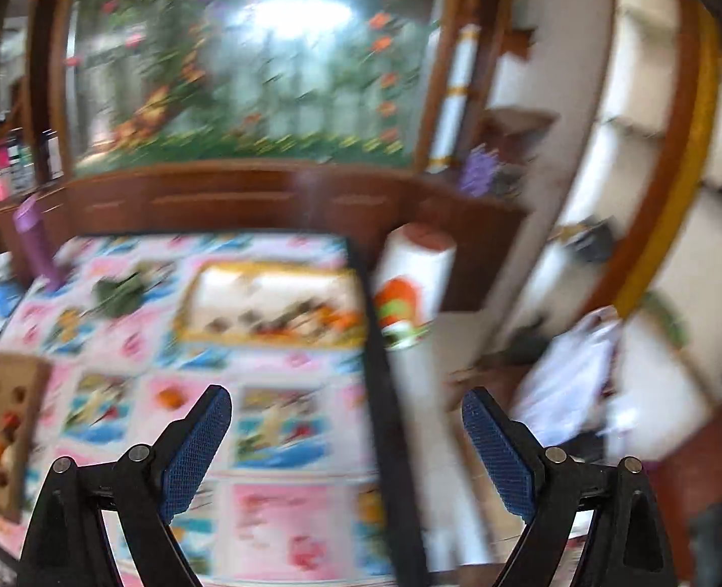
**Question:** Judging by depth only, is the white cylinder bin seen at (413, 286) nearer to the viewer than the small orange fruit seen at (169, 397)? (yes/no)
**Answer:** No.

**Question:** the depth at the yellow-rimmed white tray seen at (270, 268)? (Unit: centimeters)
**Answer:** 57.5 centimetres.

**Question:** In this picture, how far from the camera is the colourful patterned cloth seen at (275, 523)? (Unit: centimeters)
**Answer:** 27.9 centimetres.

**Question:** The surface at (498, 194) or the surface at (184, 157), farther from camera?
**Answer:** The surface at (498, 194).

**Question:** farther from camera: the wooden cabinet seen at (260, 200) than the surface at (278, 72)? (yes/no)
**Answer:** Yes.

